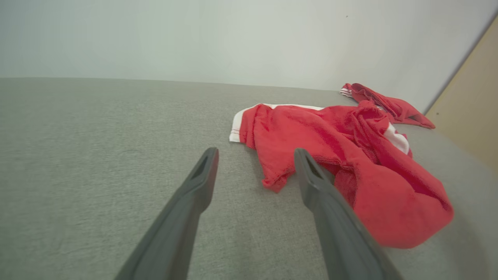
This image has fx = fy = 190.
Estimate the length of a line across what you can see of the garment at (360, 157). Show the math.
Physical span ≈ 24.2 cm
Edge pixels: (255, 105), (449, 202)
Span in the image = √((449 - 255)² + (202 - 105)²) = 217 px
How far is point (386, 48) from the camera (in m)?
0.748
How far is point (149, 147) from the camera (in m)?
0.214
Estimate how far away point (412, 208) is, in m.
0.168
